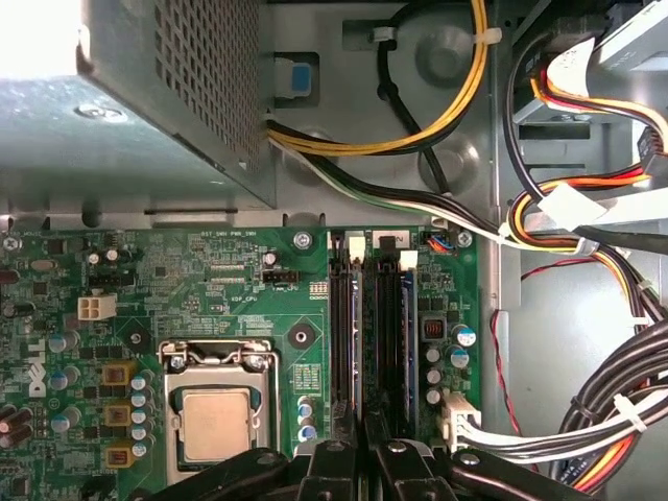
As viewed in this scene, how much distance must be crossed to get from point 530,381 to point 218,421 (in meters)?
0.149

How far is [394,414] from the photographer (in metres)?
0.163

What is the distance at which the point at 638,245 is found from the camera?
124mm

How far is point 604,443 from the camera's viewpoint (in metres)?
0.132

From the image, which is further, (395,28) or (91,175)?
(395,28)

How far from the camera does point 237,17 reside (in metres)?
0.123

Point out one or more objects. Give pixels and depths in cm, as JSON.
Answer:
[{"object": "thin bluish strip", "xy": [359, 333], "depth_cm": 15.4}]

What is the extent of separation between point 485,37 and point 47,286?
207mm

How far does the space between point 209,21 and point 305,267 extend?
0.364ft

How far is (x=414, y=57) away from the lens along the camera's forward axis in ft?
0.644

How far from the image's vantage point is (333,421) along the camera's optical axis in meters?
0.134

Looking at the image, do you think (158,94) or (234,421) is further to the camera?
(234,421)

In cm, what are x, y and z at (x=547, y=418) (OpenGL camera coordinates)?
(10.6, -8.0, -20.3)

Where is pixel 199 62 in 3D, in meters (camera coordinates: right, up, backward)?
(-0.028, 0.041, -0.087)

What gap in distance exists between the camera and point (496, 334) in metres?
0.195

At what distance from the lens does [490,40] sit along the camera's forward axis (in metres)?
0.136

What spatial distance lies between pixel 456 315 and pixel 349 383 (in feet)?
0.195

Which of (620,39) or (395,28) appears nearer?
(620,39)
